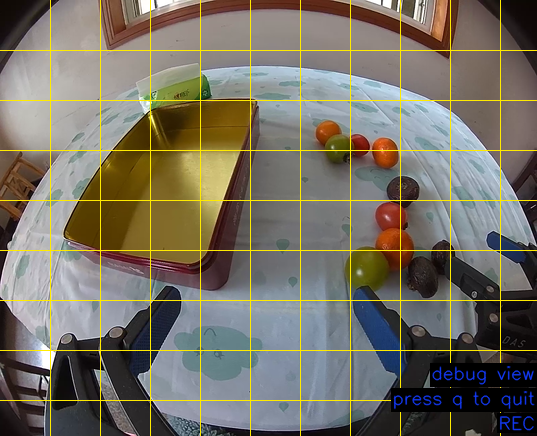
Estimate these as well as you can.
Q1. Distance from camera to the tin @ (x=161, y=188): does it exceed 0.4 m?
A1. No

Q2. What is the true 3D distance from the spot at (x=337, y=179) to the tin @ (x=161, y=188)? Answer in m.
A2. 0.207 m

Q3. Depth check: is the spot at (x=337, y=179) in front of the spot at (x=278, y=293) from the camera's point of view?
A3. No

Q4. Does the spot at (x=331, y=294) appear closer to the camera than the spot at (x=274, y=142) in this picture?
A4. Yes

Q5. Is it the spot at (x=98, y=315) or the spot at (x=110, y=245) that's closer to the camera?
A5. The spot at (x=98, y=315)

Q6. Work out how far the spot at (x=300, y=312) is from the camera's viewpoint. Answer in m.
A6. 0.149 m

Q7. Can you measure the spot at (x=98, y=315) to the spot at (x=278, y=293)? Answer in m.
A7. 0.178 m

